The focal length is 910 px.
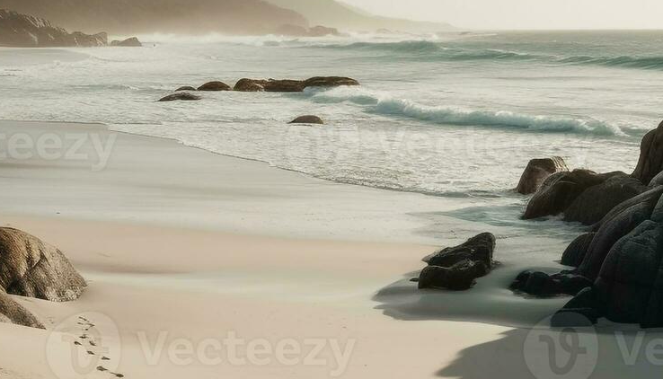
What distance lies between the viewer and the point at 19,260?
30.4 ft

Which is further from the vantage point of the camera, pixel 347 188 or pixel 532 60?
pixel 532 60

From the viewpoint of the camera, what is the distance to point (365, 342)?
30.3 feet

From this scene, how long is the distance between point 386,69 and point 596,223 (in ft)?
162

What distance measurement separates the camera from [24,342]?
762 centimetres

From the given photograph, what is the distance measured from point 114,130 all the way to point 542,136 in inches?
484

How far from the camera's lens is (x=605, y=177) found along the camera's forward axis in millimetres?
15734

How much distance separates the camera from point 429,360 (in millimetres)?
8798

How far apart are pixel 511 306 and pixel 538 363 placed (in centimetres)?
205

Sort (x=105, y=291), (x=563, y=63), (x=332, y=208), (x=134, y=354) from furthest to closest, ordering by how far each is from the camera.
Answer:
(x=563, y=63)
(x=332, y=208)
(x=105, y=291)
(x=134, y=354)

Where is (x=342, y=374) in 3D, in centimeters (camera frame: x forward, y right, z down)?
(826, 9, 167)

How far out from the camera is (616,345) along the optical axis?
9.34 m

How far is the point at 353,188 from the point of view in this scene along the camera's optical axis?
60.1ft

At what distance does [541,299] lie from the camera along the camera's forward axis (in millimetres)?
11073

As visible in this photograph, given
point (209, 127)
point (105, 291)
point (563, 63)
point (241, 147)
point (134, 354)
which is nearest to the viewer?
point (134, 354)

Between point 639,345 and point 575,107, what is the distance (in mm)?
27130

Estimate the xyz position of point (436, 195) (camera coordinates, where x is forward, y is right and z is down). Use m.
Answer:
(18.09, 2.03, 0.11)

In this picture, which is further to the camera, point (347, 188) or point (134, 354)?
point (347, 188)

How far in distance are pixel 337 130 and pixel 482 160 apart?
6148 mm

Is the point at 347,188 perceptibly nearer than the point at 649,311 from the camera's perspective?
No

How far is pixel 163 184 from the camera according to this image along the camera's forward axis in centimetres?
1743

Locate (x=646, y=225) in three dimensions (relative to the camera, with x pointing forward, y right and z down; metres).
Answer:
(10.96, 3.65, 0.42)

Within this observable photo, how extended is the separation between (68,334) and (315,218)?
7.27m
